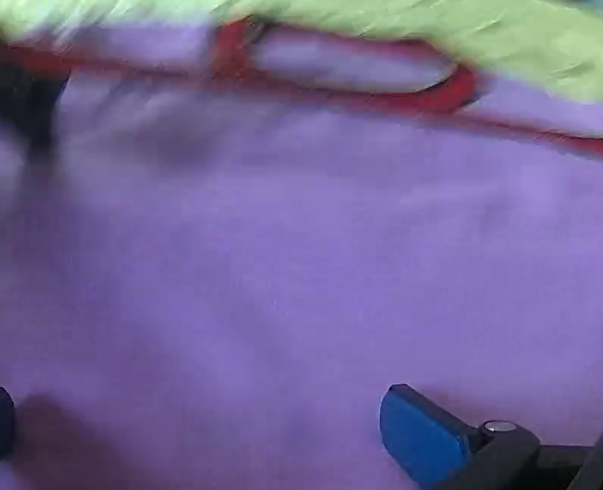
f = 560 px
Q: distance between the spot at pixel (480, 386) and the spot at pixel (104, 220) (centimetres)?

15.0 centimeters

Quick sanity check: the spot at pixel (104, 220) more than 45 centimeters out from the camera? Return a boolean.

false

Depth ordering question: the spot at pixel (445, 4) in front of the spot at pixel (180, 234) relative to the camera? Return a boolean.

false

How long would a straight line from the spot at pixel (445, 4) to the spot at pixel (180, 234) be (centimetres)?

41.1 centimeters

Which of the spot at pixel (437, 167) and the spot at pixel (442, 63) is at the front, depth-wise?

the spot at pixel (437, 167)

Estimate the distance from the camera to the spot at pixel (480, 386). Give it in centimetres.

17.3 centimeters

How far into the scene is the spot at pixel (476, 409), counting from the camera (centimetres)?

16.6 centimeters

